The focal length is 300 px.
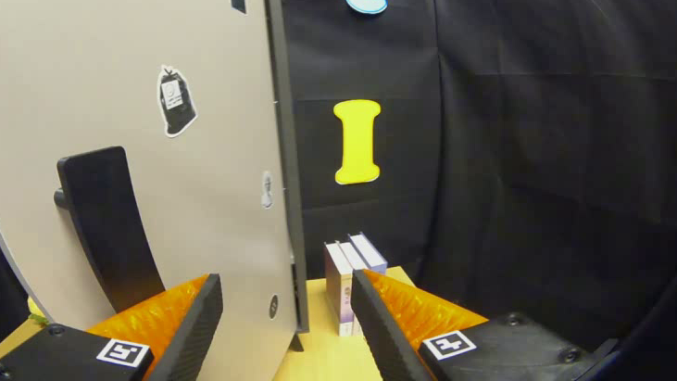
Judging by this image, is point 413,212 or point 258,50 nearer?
point 258,50

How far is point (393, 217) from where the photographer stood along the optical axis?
1157 millimetres

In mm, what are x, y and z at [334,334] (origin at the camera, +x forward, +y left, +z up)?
(661, -8, -400)

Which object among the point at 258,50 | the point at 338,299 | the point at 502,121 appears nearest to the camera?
the point at 258,50

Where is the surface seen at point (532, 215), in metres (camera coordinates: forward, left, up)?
(0.844, -0.640, -0.118)

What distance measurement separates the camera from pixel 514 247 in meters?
0.92

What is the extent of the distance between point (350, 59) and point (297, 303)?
2.719ft

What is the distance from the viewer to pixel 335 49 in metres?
0.88

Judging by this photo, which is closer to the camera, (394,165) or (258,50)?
(258,50)

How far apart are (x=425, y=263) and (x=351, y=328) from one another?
2.408 feet

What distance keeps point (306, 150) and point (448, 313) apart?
2.932 ft

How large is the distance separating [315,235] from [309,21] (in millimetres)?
838

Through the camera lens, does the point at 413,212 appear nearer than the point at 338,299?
No

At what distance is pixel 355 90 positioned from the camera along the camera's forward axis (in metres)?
0.95

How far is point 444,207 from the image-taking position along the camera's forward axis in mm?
1169

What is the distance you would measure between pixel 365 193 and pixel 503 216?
20.17 inches

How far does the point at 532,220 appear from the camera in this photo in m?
0.85

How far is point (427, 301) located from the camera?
114 mm

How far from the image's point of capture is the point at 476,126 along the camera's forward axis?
984 mm

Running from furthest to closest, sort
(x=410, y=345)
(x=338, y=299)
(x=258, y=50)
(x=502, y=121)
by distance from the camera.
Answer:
(x=502, y=121)
(x=338, y=299)
(x=258, y=50)
(x=410, y=345)

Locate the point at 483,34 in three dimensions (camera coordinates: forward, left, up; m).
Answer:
(0.826, -0.531, 0.570)

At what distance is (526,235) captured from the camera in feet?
2.87

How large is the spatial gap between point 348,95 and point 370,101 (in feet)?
0.28
